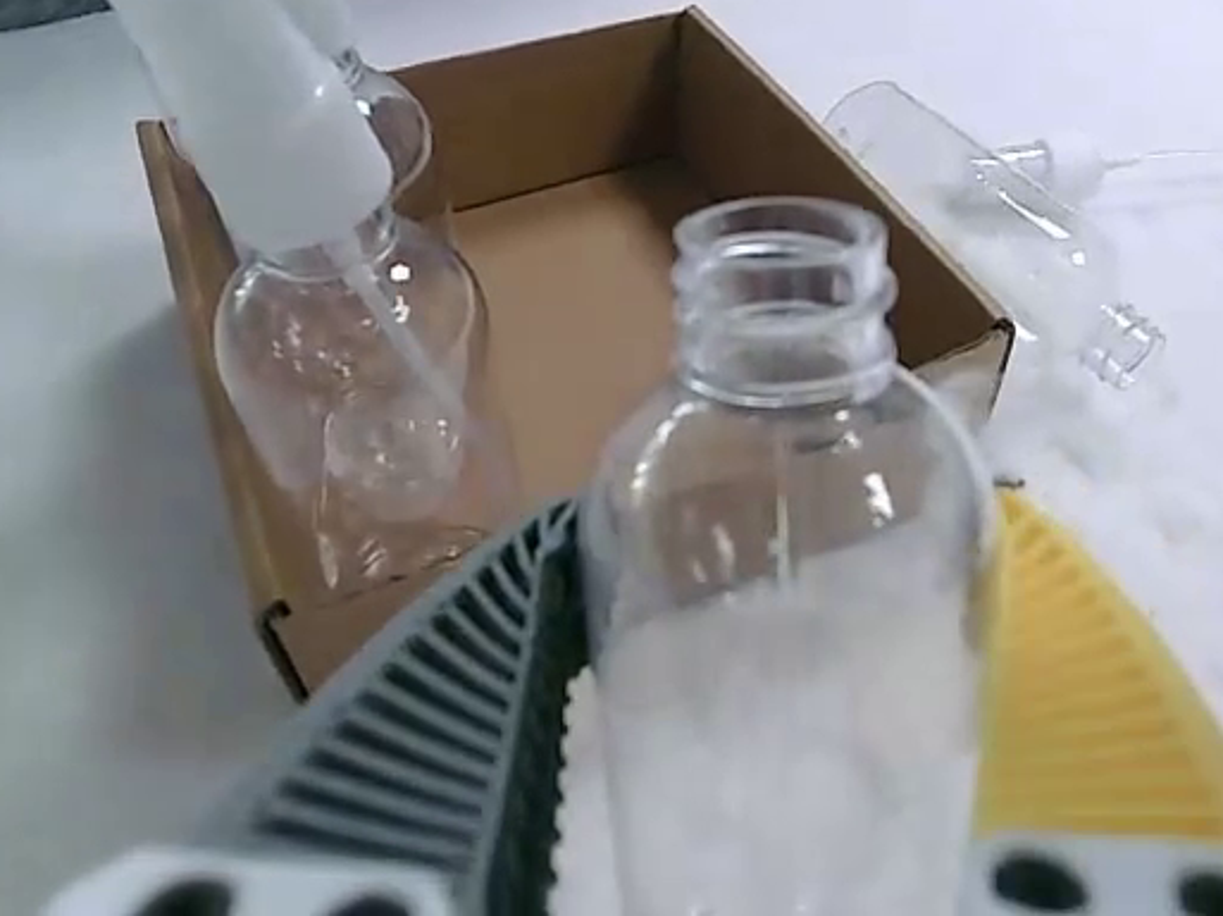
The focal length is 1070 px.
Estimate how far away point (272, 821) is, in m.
0.08
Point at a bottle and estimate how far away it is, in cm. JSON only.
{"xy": [785, 511], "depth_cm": 10.7}
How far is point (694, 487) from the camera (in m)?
0.11
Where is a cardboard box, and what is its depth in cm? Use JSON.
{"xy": [578, 141], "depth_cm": 38.0}
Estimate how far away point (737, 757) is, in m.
0.11
